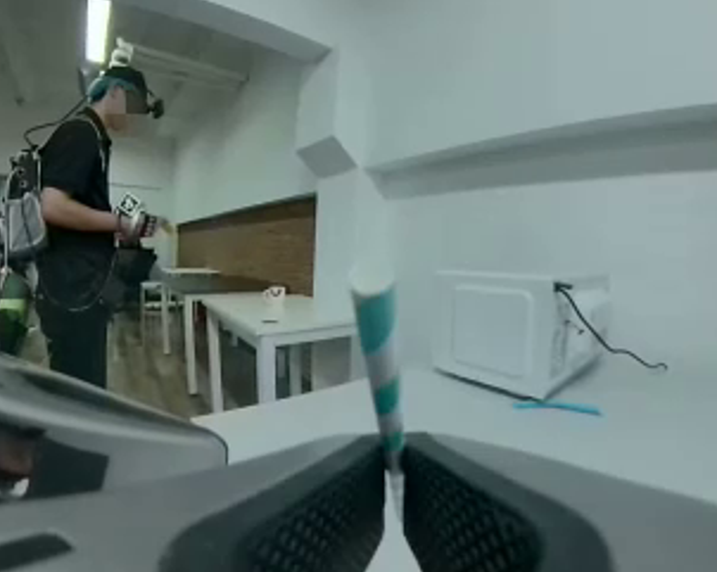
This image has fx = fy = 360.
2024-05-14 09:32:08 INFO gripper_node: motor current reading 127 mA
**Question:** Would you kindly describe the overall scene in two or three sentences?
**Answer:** The view looks past a pair of dark, textured gripper jaws holding a striped, stick-like object, into a room with pale walls and white tables. On the right, a white box-shaped appliance with a black cord rests on a white surface. On the left, someone in dark clothes stands wearing a cap, head-mounted gear and a backpack.

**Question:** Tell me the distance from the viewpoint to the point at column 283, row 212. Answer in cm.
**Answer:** About 286 centimeters.

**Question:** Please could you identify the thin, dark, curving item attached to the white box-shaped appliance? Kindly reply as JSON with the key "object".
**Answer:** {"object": "power cord"}

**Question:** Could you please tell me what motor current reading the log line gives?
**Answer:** The log line gives a motor current reading of 127 mA.

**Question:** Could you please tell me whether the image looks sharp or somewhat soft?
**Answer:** The image looks somewhat soft and blurry, with little fine detail.

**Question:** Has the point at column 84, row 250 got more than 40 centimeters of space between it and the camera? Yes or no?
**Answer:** Yes.

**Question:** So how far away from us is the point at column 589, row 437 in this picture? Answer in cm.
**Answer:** About 50 centimeters.

